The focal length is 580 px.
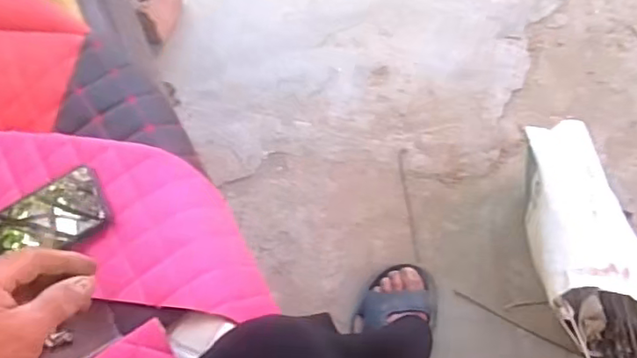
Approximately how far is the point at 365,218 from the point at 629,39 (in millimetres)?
598

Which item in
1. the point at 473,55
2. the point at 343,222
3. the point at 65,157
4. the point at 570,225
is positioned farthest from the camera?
the point at 473,55

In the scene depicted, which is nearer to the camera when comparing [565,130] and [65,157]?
[65,157]

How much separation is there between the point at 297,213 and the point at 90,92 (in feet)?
1.216

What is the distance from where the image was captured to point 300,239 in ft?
3.008

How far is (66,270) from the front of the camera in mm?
442

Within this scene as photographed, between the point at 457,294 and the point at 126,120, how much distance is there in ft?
1.677

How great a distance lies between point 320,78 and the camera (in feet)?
3.485

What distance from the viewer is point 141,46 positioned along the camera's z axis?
1014 mm

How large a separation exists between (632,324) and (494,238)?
0.236 metres

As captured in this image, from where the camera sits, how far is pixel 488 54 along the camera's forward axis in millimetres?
1046

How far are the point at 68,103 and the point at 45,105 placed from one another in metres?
0.033

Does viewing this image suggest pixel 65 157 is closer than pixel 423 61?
Yes

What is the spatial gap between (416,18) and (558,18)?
0.264 meters

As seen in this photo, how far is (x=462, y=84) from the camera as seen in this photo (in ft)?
3.374

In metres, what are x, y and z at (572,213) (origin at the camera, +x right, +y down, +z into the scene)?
(0.322, 0.044, 0.708)

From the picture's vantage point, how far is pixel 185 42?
1.124m

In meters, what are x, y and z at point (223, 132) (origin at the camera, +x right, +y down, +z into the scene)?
(-0.158, -0.077, 1.029)

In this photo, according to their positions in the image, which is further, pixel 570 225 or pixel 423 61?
pixel 423 61

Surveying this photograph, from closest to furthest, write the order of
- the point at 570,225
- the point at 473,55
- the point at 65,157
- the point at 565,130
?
the point at 65,157 < the point at 570,225 < the point at 565,130 < the point at 473,55

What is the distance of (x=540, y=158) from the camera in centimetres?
78.2

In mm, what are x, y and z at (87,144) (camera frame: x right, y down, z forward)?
(-235, -33, 631)

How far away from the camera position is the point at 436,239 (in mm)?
888
